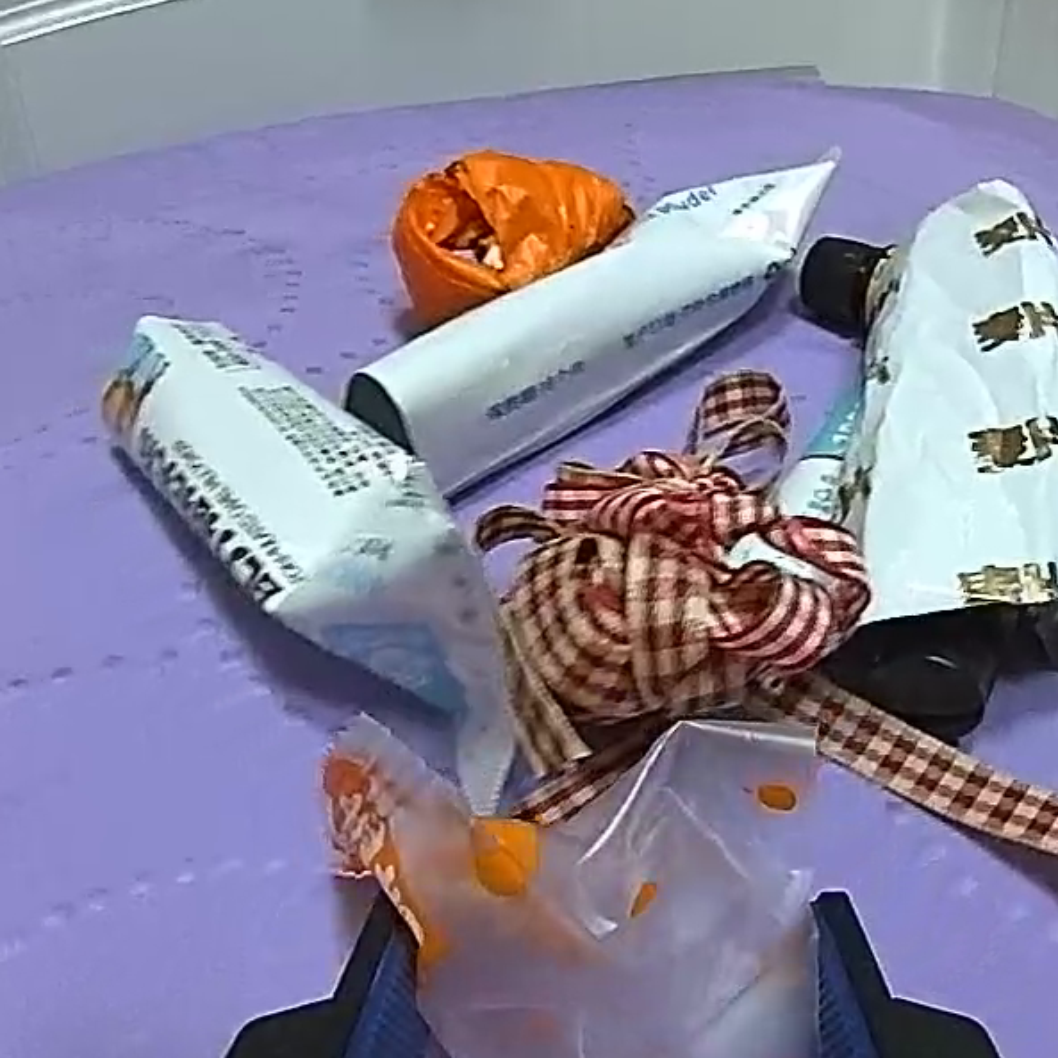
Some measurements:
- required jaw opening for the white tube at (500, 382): 1.1 inches
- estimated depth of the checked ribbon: 5.2 inches
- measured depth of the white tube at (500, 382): 7.6 inches
